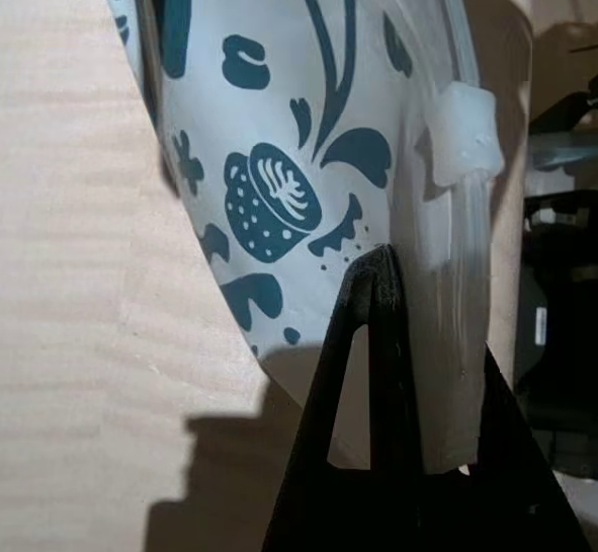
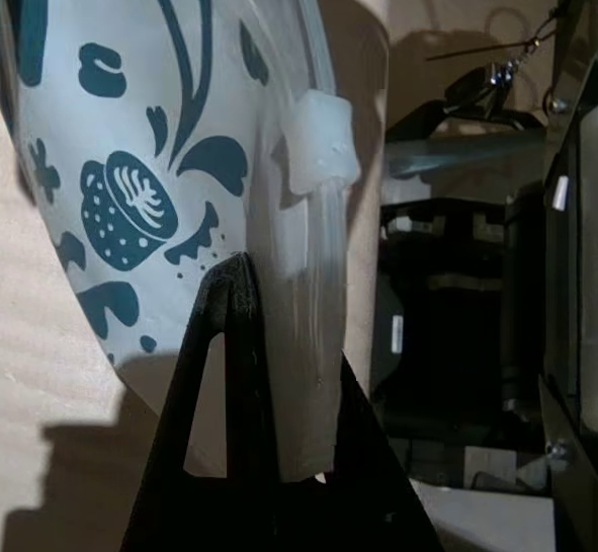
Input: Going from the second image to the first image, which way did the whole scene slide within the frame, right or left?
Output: Right.
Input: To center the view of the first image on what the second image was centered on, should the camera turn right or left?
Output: Right.
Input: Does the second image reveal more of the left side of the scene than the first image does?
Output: No.
